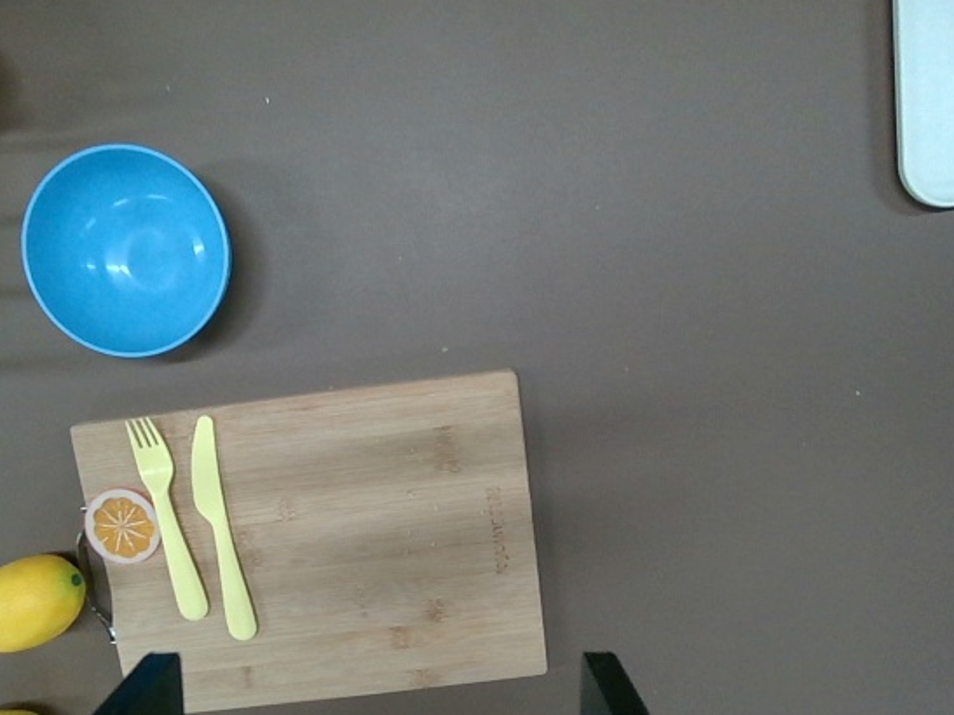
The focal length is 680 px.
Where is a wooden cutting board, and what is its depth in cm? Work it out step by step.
Location: (333, 529)
Edge pixels: (286, 398), (320, 700)
Apparent size = sqrt((320 - 286)**2 + (700 - 398)**2) = 304 px
True size ~ 23.9 cm
Distance from the camera = focal length * true size / apparent size = 680 * 23.9 / 304 = 53.5 cm
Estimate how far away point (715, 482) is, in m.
0.510
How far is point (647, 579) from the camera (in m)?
0.522
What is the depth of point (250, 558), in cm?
51.0
